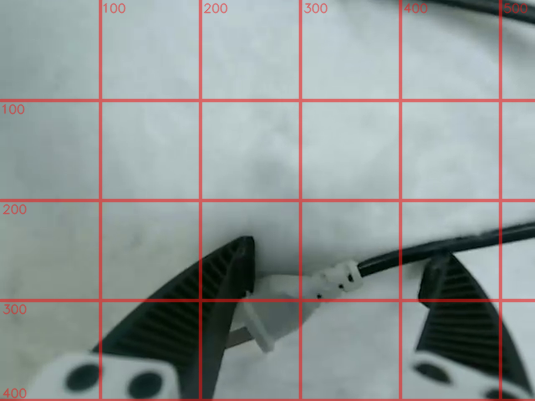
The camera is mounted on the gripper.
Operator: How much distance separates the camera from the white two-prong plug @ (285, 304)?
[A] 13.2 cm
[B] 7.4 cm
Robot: A
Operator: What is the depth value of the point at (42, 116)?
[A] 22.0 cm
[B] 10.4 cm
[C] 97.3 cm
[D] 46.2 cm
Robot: B
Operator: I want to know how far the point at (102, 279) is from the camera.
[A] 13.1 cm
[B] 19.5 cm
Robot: A
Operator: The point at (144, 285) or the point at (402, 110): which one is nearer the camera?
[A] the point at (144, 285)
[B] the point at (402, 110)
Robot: B
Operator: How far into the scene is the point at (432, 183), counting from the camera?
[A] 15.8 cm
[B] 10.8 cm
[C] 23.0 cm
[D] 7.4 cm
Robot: B
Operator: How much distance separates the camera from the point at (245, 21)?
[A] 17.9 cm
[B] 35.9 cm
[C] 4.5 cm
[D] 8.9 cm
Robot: D
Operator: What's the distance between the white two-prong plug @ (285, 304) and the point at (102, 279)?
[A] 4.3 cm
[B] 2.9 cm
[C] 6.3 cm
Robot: C
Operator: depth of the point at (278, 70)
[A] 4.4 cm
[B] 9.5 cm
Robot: B
